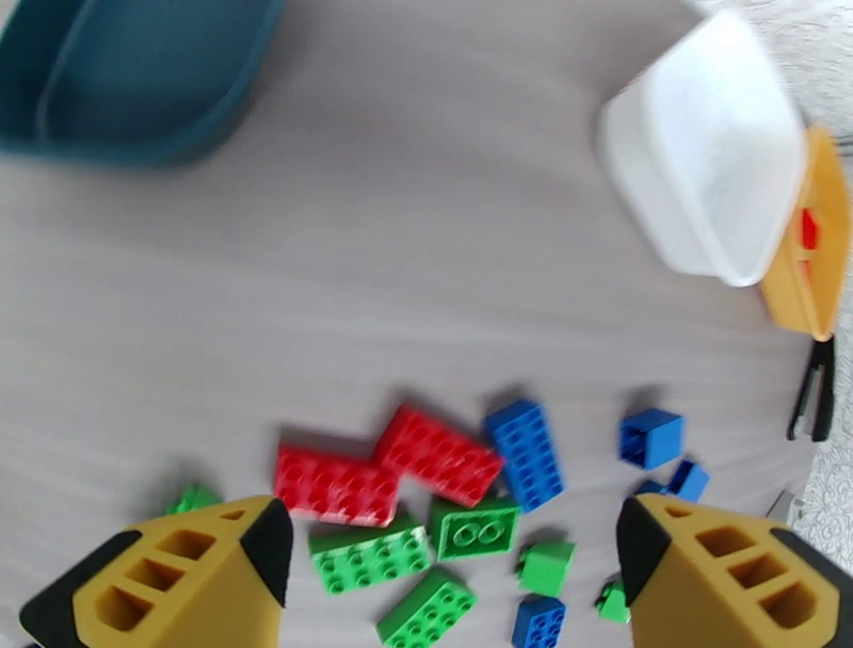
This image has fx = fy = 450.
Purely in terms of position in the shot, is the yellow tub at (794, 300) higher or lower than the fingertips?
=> higher
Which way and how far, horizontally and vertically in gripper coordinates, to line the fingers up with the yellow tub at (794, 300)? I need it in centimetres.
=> 32.1 right; 4.6 down
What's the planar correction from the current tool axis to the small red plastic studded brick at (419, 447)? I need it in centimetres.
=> 1.3 left; 7.7 down
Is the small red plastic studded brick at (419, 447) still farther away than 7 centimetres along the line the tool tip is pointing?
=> yes
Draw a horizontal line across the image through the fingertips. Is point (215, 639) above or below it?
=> below
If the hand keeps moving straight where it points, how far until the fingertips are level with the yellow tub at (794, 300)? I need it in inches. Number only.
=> 8.6
